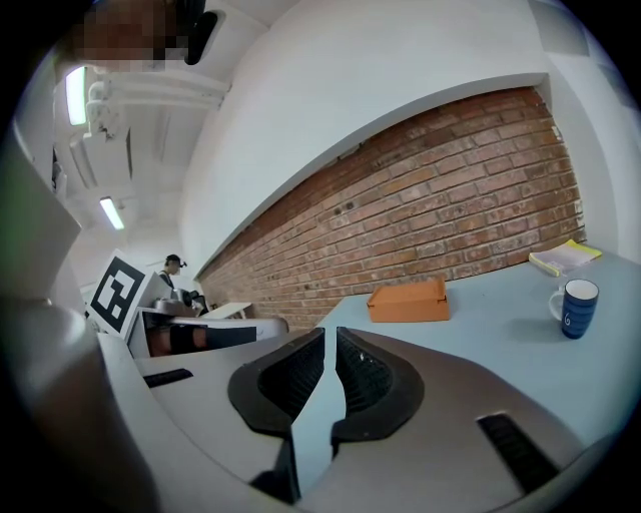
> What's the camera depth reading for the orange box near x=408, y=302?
roughly 385mm
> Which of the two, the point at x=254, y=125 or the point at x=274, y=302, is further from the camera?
the point at x=274, y=302
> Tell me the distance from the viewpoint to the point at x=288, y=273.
roughly 1016mm
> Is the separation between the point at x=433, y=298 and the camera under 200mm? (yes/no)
no
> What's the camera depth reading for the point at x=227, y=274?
roughly 1695mm
